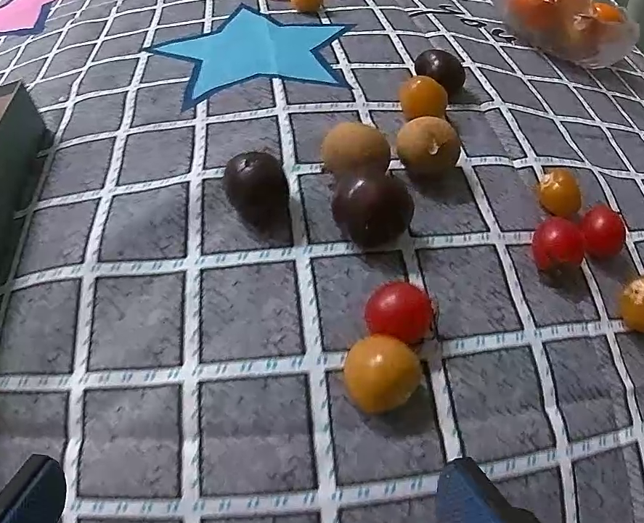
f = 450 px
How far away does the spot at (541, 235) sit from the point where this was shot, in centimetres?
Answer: 15.6 centimetres
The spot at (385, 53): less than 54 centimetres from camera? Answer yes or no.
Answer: yes
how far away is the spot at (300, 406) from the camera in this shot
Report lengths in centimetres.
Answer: 12.7 centimetres
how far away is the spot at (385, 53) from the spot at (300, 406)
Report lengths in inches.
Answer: 8.4 inches
